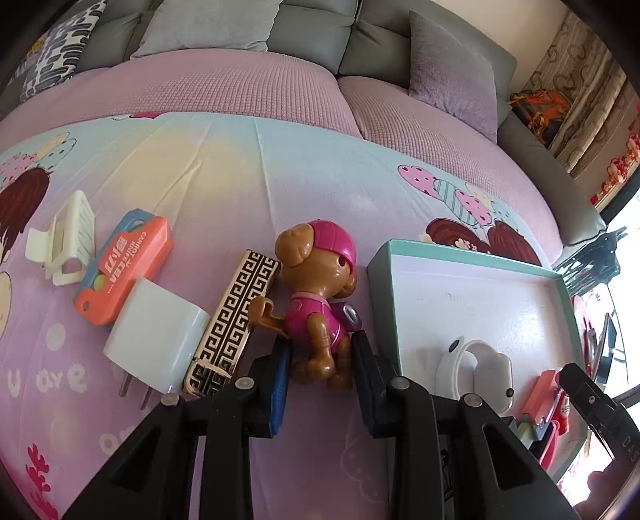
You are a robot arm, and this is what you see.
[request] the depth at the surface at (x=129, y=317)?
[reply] 3.3 inches
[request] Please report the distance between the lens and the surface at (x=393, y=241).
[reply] 5.2 inches
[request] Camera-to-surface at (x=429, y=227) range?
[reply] 7.9 inches
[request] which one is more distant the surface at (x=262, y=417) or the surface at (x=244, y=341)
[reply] The surface at (x=244, y=341)
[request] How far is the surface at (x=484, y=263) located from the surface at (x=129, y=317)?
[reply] 9.1 inches
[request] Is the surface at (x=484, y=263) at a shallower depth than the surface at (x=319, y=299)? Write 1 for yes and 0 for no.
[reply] 0
